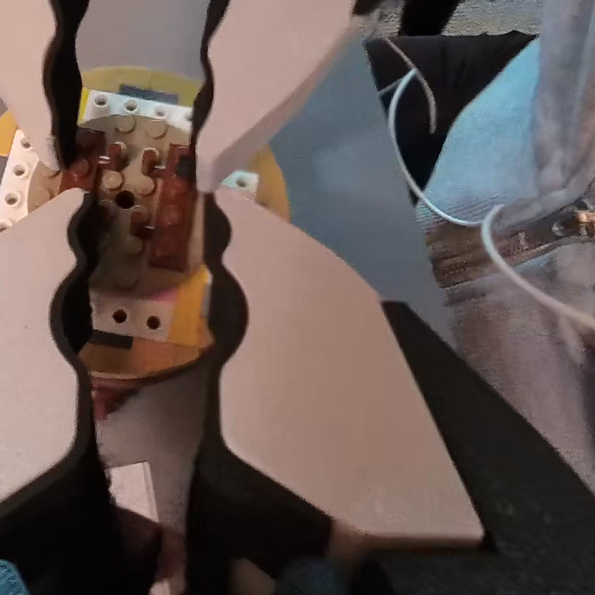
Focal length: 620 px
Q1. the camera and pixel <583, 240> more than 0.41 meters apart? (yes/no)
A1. no

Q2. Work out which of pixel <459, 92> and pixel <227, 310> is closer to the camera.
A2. pixel <227, 310>

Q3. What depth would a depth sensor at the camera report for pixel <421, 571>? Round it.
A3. about 0.07 meters

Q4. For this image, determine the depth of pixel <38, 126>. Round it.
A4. about 0.12 meters

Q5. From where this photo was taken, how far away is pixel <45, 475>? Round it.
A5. about 0.07 meters

